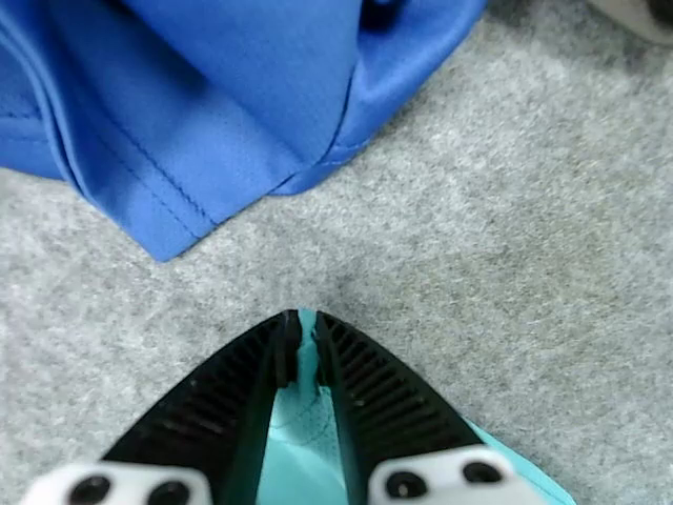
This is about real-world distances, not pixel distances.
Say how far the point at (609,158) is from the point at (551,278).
38mm
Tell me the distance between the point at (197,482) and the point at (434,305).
95mm
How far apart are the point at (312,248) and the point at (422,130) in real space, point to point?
44mm
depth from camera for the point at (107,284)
140mm
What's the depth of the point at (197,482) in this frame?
72mm
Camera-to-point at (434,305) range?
148mm
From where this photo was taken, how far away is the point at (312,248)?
138mm
